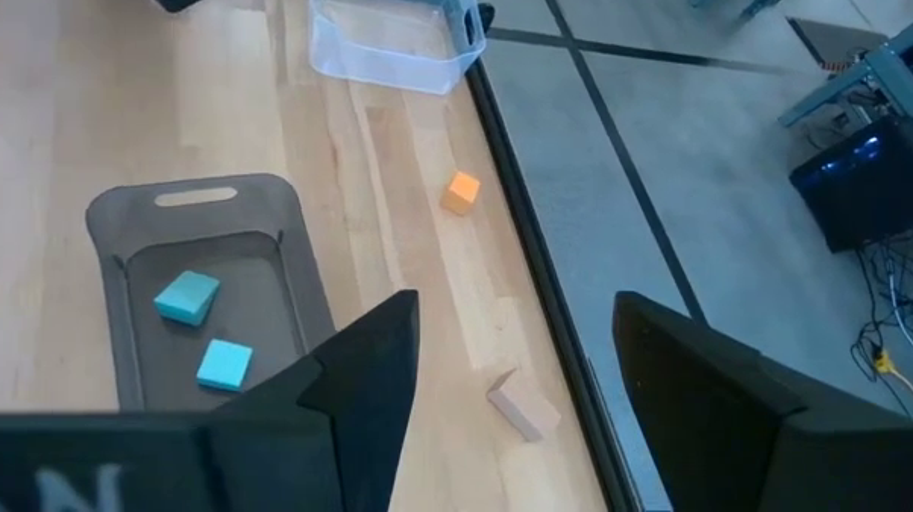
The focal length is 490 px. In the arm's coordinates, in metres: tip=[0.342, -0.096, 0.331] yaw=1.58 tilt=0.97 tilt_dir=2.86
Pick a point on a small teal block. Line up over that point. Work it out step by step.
Small teal block: at (182, 302)
Where the gripper would land: (309, 475)
Gap right in the image ≈ -0.117 m
Gap up in the image ≈ 0.111 m
Image right, in the arm's axes = (cos(yaw), sin(yaw)) = (cos(1.58), sin(1.58)) = (-0.009, 1.000)
Image up, in the arm's axes = (-sin(yaw), cos(yaw)) = (-1.000, -0.009)
Move = gap right * image right + gap up * image up = -0.117 * (-0.009, 1.000) + 0.111 * (-1.000, -0.009) = (-0.110, -0.118) m
Goal = tip + move = (0.342, -0.096) + (-0.110, -0.118) = (0.232, -0.214) m
Length of the move = sqrt((-0.110)^2 + (-0.118)^2) = 0.161 m
Already lined up (within 0.02 m)? 0.161 >= 0.02, so no
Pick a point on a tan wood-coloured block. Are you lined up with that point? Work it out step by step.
Tan wood-coloured block: at (516, 397)
Where the gripper would land: (309, 475)
Gap right in the image ≈ 0.172 m
Gap up in the image ≈ 0.070 m
Image right, in the arm's axes = (cos(yaw), sin(yaw)) = (cos(1.58), sin(1.58)) = (-0.009, 1.000)
Image up, in the arm's axes = (-sin(yaw), cos(yaw)) = (-1.000, -0.009)
Move = gap right * image right + gap up * image up = 0.172 * (-0.009, 1.000) + 0.070 * (-1.000, -0.009) = (-0.072, 0.171) m
Goal = tip + move = (0.342, -0.096) + (-0.072, 0.171) = (0.270, 0.075) m
Length of the move = sqrt((-0.072)^2 + 0.171^2) = 0.186 m
Lined up (within 0.02 m)? 0.186 >= 0.02, so no
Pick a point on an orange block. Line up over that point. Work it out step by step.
Orange block: at (458, 199)
Where the gripper would land: (309, 475)
Gap right in the image ≈ 0.110 m
Gap up in the image ≈ 0.273 m
Image right, in the arm's axes = (cos(yaw), sin(yaw)) = (cos(1.58), sin(1.58)) = (-0.009, 1.000)
Image up, in the arm's axes = (-sin(yaw), cos(yaw)) = (-1.000, -0.009)
Move = gap right * image right + gap up * image up = 0.110 * (-0.009, 1.000) + 0.273 * (-1.000, -0.009) = (-0.274, 0.108) m
Goal = tip + move = (0.342, -0.096) + (-0.274, 0.108) = (0.068, 0.012) m
Length of the move = sqrt((-0.274)^2 + 0.108^2) = 0.295 m
Already lined up (within 0.02 m)? 0.295 >= 0.02, so no
